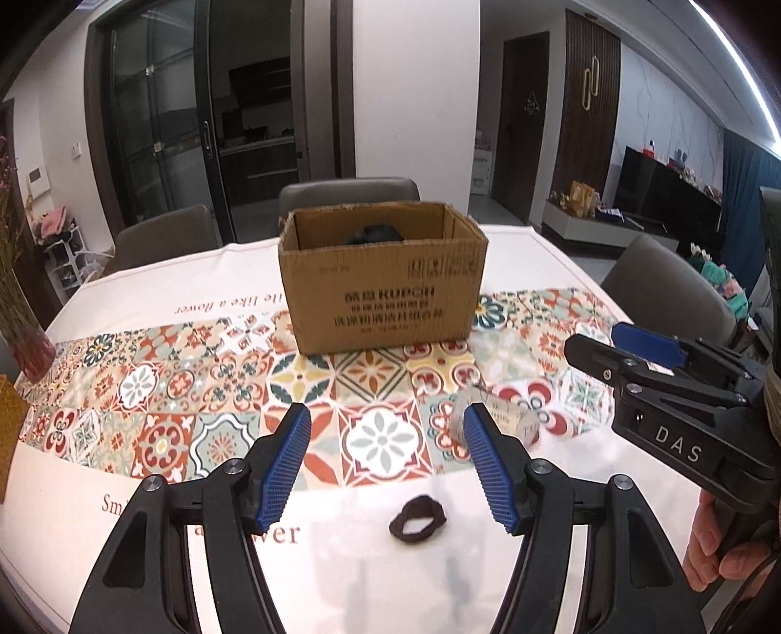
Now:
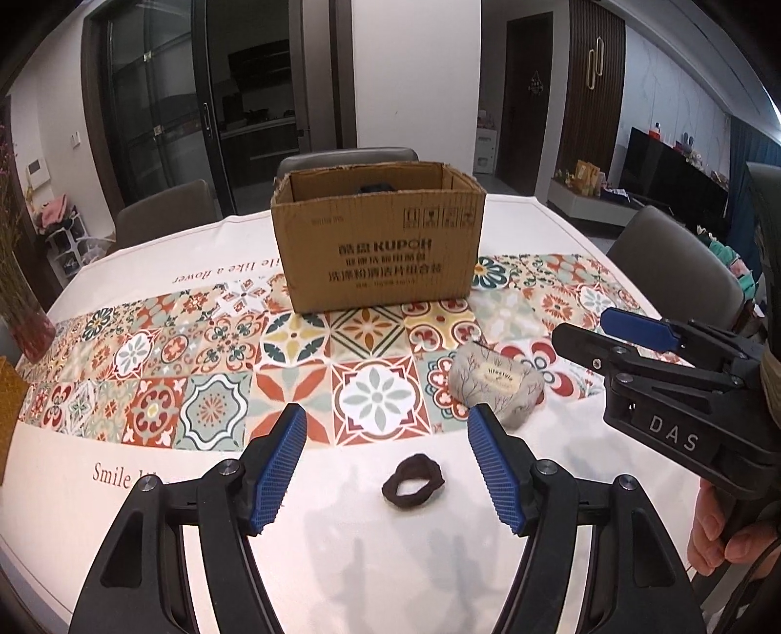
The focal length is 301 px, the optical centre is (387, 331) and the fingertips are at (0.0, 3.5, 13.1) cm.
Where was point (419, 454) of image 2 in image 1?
[423, 496]
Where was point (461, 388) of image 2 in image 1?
[461, 432]
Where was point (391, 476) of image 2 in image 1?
[397, 515]
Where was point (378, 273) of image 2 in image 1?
[382, 319]
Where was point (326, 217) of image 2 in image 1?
[333, 266]
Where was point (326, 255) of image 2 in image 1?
[332, 301]
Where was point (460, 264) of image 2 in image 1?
[461, 309]
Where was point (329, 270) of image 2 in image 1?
[335, 316]
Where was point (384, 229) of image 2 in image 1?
[389, 278]
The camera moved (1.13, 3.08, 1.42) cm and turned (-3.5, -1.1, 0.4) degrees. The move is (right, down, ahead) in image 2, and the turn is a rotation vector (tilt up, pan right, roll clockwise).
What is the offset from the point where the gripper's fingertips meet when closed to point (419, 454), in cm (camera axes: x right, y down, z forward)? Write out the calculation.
Match in image 1: (423, 496)
Lens distortion: too large to triangulate
Depth by eye ≈ 23.7 cm
Right of the camera ≈ 2.7 cm
Down from the camera ≈ 10.4 cm
From the fingertips = (right, down, depth) - fingertips = (2.7, 10.4, 23.7) - (0.0, 3.5, 13.1) = (2.7, 6.9, 10.6) cm
Is that point where the fingertips would close? no
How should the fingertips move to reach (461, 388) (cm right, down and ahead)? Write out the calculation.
Match in image 1: (461, 432)
Lens distortion: too large to triangulate
Depth by eye ≈ 27.4 cm
Right of the camera ≈ 7.0 cm
Down from the camera ≈ 5.3 cm
From the fingertips = (right, down, depth) - fingertips = (7.0, 5.3, 27.4) - (0.0, 3.5, 13.1) = (7.0, 1.8, 14.3) cm
Is that point where the fingertips would close? no
